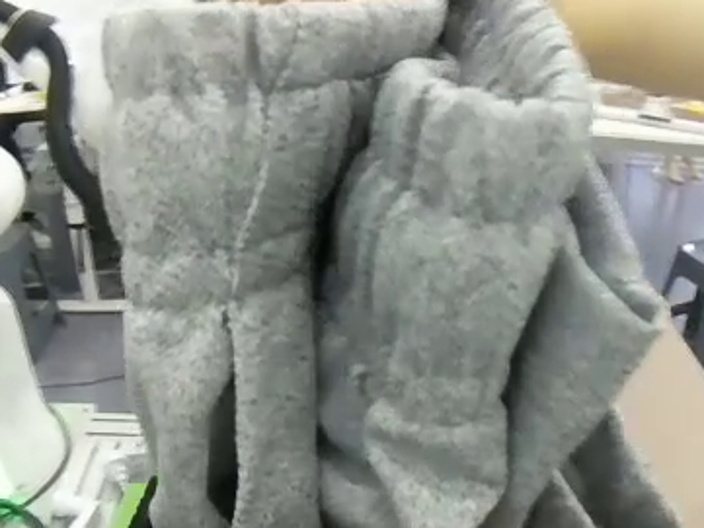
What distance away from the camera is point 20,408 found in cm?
75.4

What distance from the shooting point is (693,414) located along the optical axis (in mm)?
686

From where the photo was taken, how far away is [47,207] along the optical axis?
2527 millimetres

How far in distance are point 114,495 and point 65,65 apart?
1.715ft

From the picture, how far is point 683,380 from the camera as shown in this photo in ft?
2.439

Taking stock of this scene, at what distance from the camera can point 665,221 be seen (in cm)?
330.2

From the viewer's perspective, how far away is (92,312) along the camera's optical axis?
2.619 meters

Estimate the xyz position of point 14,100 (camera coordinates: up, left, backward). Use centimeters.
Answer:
(56.2, 114.4, -216.3)

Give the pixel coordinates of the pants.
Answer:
(377,302)

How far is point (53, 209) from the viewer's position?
2.532 metres

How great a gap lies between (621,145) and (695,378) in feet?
3.526

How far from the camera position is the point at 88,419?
88.7cm

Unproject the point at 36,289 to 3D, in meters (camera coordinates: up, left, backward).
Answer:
(-0.086, 1.181, -2.455)
